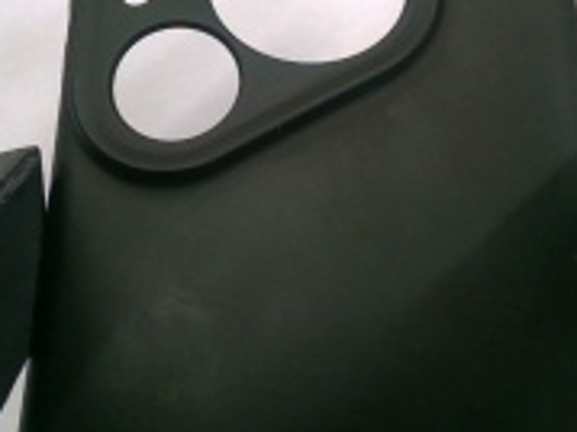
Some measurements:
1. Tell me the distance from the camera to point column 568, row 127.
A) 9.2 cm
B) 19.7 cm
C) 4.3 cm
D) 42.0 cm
A
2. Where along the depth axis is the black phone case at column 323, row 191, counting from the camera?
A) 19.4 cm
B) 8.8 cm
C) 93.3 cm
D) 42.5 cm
B
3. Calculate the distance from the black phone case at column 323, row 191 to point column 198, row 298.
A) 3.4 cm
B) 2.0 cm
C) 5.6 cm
B
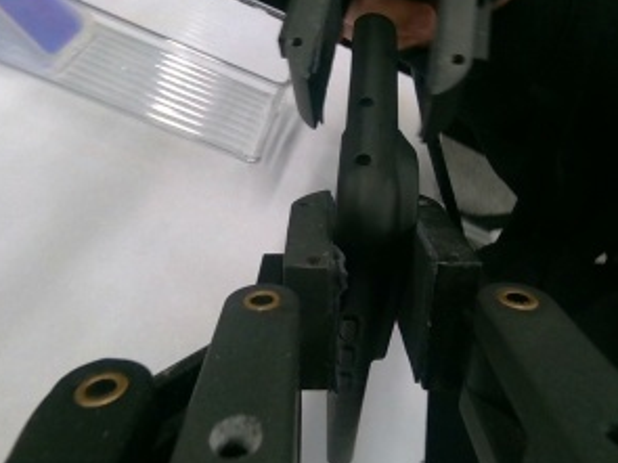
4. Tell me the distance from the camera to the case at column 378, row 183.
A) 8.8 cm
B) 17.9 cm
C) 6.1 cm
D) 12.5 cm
A
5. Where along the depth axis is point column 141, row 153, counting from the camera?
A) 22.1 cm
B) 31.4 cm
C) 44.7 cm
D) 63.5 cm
B
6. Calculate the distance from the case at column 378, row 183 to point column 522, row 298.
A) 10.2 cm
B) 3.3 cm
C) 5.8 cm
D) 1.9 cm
B
